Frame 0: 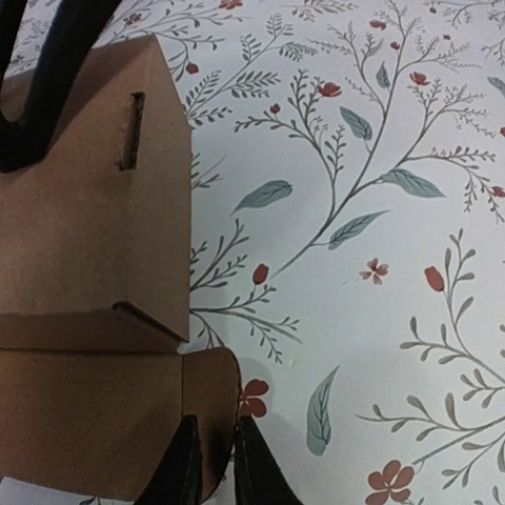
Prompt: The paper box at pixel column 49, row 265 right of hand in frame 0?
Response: no

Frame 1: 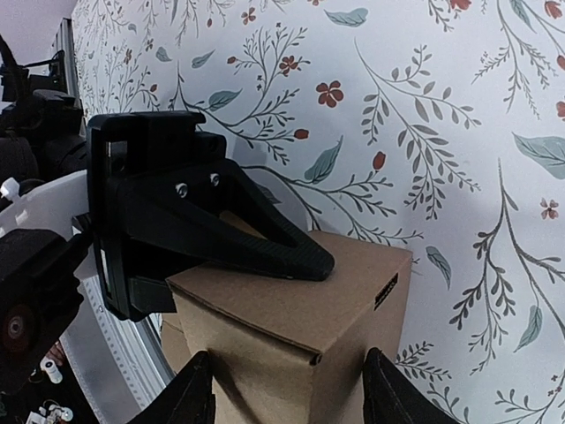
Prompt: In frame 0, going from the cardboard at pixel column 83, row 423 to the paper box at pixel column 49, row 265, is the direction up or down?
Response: up

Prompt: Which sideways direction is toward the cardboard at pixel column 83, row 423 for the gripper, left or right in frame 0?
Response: left

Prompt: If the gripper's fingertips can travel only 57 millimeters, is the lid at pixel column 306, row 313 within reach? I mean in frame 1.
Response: yes

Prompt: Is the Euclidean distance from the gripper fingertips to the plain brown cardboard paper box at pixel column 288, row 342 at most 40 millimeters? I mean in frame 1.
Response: yes

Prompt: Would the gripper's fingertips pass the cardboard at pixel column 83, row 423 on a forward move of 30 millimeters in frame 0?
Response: yes

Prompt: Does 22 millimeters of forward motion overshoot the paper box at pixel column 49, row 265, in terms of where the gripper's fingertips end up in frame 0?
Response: yes

